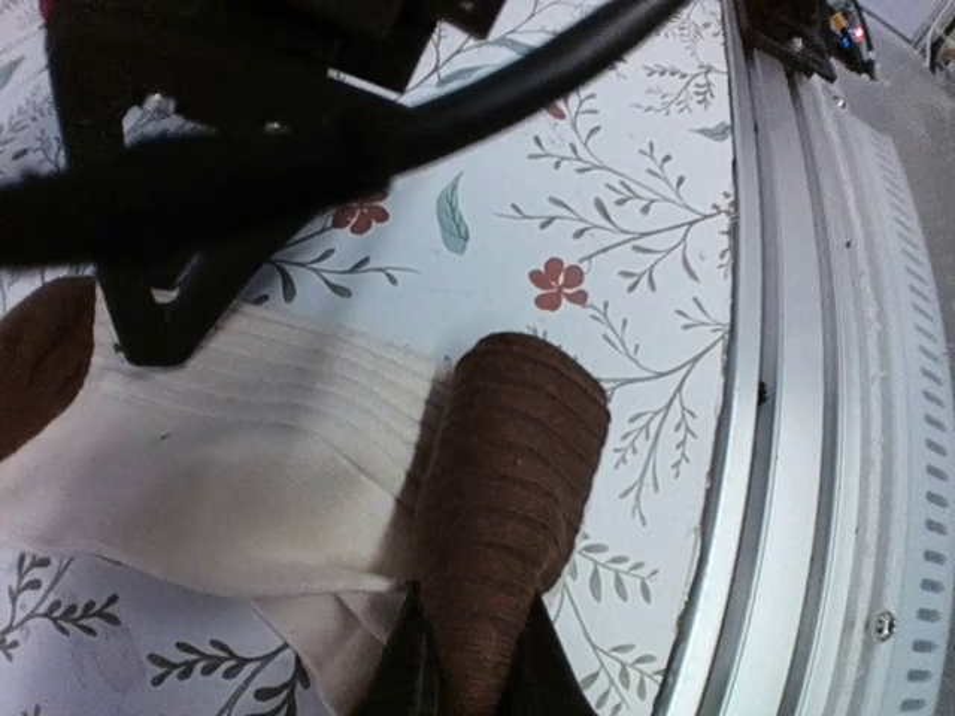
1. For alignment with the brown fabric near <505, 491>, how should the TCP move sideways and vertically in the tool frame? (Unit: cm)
Right 0.5 cm, then up 2.7 cm.
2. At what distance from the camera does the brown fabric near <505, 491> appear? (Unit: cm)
8.8 cm.
